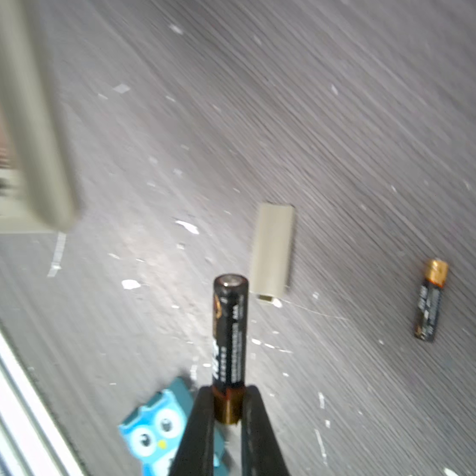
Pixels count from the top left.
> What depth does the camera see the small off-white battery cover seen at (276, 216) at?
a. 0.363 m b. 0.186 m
b.
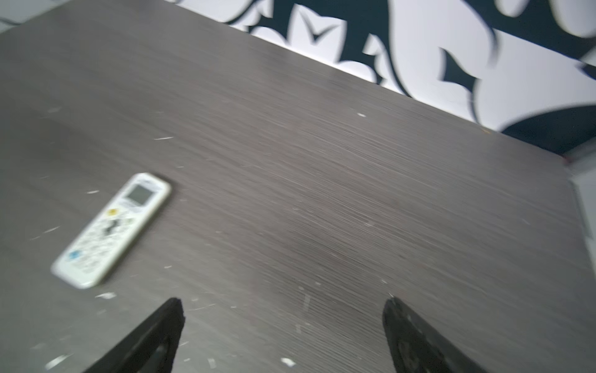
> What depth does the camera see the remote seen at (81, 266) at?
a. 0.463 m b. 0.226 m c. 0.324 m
b.
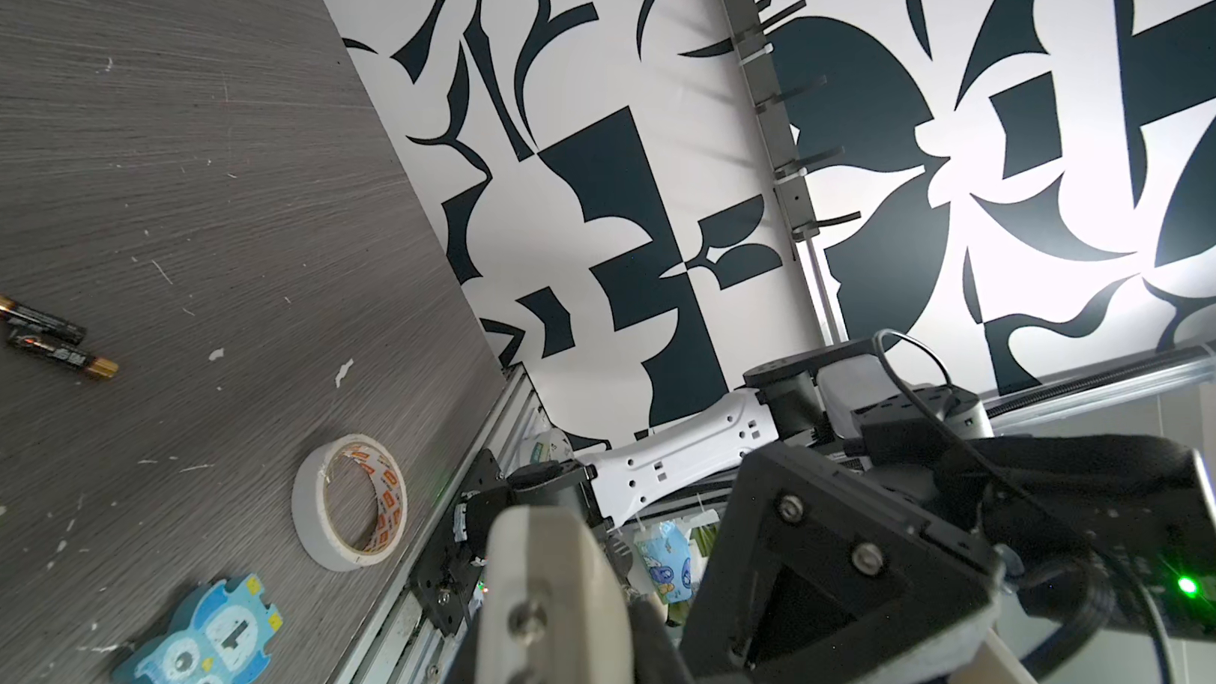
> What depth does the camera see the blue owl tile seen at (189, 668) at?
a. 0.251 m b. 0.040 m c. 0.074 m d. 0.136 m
a.
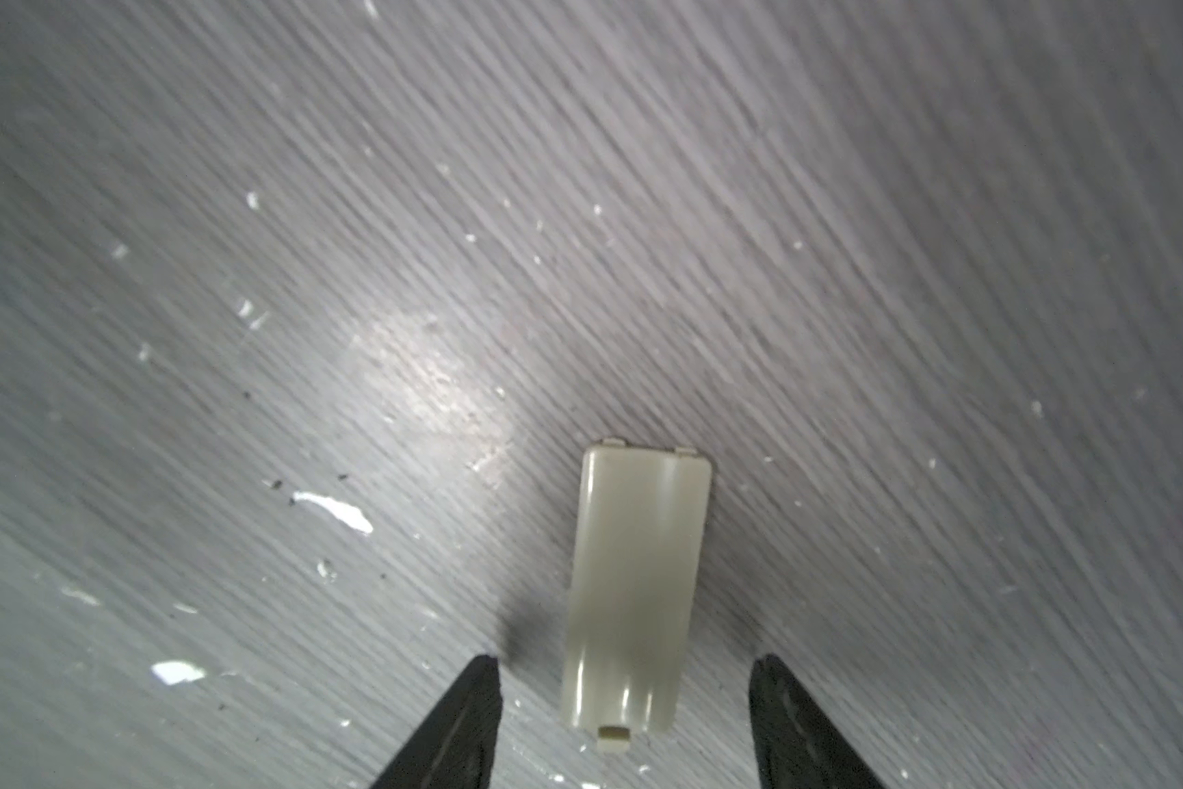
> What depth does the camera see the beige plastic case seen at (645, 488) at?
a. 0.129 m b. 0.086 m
b.
